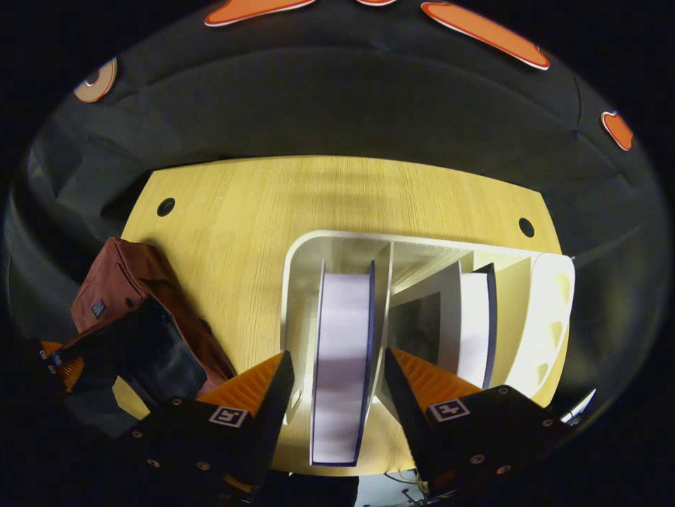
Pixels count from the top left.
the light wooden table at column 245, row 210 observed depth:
404 millimeters
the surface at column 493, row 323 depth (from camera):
117 millimeters
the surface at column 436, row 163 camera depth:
418 millimeters
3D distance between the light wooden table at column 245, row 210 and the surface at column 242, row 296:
183 millimeters
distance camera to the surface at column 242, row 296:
354 millimeters
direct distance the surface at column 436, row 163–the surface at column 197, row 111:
473 millimeters
